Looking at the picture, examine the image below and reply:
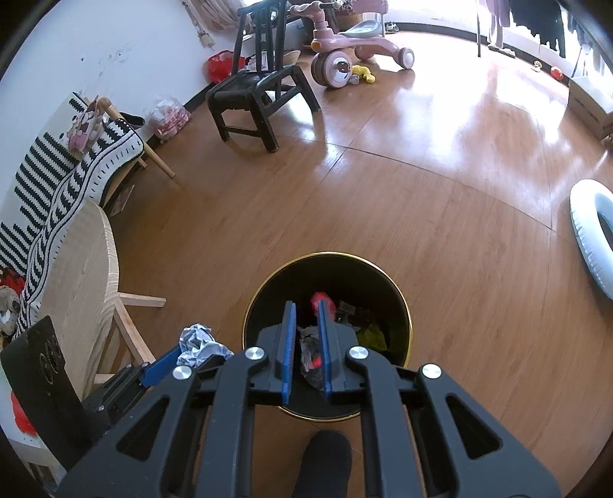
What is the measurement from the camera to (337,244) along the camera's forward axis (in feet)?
2.136

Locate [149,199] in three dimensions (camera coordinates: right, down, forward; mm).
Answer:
(-915, -293, 1113)

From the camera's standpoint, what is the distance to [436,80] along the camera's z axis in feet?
3.019

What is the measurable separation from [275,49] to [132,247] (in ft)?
3.800

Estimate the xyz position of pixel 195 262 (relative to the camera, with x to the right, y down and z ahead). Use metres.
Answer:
(-0.405, 0.045, 0.778)

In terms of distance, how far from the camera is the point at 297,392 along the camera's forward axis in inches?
13.86

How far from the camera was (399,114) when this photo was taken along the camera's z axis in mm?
838

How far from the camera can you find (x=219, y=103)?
872mm

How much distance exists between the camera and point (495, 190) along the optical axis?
22.75 inches

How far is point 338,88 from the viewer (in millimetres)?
1056

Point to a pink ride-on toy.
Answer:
[345,49]

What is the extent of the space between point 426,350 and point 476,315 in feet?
0.525

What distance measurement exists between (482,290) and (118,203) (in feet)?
6.789

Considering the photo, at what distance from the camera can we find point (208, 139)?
118.7cm

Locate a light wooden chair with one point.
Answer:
[82,268]

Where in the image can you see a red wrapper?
(318, 298)

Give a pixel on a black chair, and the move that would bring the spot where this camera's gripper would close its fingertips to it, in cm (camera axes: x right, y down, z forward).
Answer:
(260,88), offset (-17.7, -64.5, 58.6)

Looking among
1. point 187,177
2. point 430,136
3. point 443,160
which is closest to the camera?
point 443,160

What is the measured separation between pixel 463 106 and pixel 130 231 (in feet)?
6.090

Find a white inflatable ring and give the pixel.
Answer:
(592, 233)

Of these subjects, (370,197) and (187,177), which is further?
(187,177)

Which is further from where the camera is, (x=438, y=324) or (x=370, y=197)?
(x=370, y=197)
